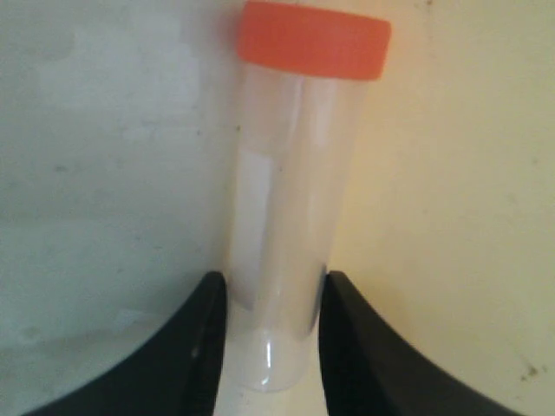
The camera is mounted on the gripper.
Which sits closer to the camera, point (x=418, y=102) or point (x=196, y=328), in this frame? Tell me briefly.
Looks like point (x=196, y=328).
Point (x=294, y=256) is how far from the camera, in cm? Tell me briefly.
Around 11.5 centimeters.
Report the depth value at point (x=37, y=274). (Unit: cm) Tell me briefly.
Roughly 10.2 centimeters from the viewpoint.
Find the real distance, not the image one, between point (x=246, y=277) and point (x=297, y=349). (Unit: cm) Tell me briefly.
About 2.5 centimeters, straight-line.
Give me the depth of point (x=246, y=277). (Unit: cm) Tell me briefly.
Approximately 11.7 centimeters.
